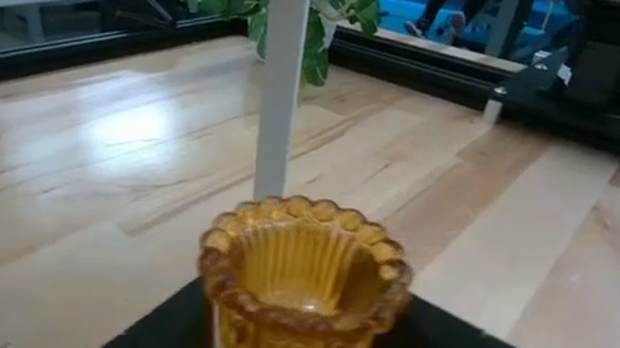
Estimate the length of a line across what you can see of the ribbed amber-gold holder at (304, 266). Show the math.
True size ≈ 3.7 cm
Opposite edges: (219, 323), (404, 261)
Size in pixels = √((404 − 219)² + (323 − 261)²) = 195 px
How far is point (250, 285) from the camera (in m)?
0.105
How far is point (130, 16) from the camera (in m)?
0.499
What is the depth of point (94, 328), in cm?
19.0
